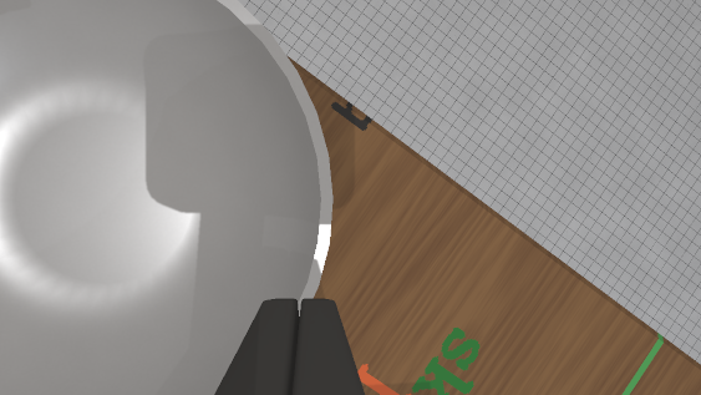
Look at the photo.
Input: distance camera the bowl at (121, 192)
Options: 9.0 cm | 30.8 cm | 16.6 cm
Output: 16.6 cm
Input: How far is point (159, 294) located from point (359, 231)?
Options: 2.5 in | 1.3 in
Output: 2.5 in
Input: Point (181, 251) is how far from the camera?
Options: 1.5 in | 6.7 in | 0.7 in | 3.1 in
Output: 6.7 in
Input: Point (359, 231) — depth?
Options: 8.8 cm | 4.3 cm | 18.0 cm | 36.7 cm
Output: 18.0 cm
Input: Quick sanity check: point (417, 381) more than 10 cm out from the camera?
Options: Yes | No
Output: Yes
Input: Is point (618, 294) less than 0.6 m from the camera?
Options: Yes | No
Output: No
